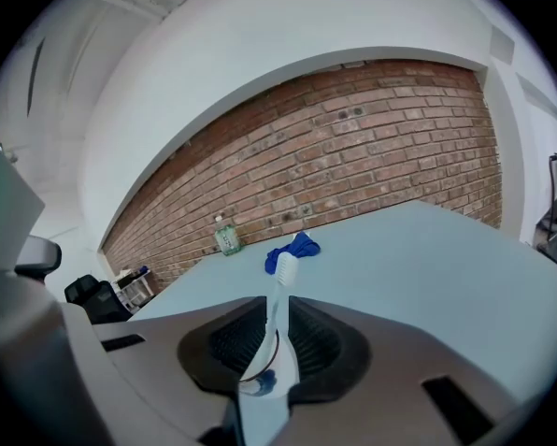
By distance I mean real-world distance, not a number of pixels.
The distance from the point at [361, 287] to the point at [234, 210] is 67.5 cm.
Looking through the camera, the point at [327, 109] is about 51.0 cm away.
The distance of the point at [327, 109] from the point at [208, 177] is about 68.4 cm.
